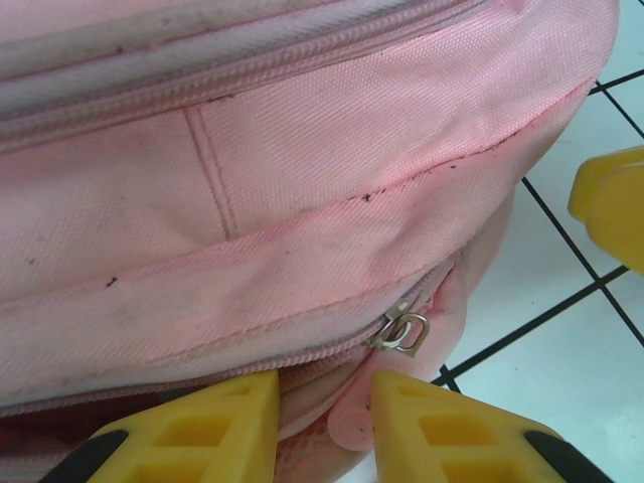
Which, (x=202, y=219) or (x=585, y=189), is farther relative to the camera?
(x=585, y=189)

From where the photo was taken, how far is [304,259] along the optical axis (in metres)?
0.085

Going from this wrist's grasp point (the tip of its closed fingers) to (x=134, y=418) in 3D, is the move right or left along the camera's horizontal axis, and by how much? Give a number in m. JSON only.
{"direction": "left", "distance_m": 0.034}

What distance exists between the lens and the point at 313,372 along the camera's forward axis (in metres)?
0.099

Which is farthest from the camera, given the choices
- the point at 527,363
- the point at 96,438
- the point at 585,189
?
the point at 527,363

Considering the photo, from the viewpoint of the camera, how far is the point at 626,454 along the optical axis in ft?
0.554

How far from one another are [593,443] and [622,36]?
0.911ft

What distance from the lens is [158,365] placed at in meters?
0.076

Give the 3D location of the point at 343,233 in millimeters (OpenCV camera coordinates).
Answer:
(5, -2, 87)

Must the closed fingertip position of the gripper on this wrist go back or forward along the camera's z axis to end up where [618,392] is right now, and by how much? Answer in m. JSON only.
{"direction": "forward", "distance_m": 0.085}

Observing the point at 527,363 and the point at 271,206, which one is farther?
the point at 527,363

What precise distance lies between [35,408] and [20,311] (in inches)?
0.84

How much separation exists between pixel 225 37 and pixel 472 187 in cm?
6.4

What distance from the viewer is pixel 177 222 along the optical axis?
0.077 metres

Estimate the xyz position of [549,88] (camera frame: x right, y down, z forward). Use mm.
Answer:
(59, -40, 101)

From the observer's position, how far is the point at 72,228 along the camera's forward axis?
6.9cm

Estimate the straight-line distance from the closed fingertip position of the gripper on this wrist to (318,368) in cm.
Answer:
0.6

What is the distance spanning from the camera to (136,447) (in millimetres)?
61

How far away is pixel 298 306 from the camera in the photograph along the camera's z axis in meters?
0.083

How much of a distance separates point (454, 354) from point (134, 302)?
141 millimetres

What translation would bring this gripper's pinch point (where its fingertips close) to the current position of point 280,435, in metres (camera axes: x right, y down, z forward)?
(-0.012, 0.016, 0.010)

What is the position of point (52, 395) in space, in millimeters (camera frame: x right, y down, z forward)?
(-51, 29, 75)

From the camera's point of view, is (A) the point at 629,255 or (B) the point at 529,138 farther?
(B) the point at 529,138

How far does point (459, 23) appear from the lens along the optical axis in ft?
0.288

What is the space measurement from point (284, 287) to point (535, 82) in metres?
0.081

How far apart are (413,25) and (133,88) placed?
0.186 feet

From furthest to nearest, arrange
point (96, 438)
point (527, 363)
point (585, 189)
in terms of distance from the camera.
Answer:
point (527, 363) → point (585, 189) → point (96, 438)
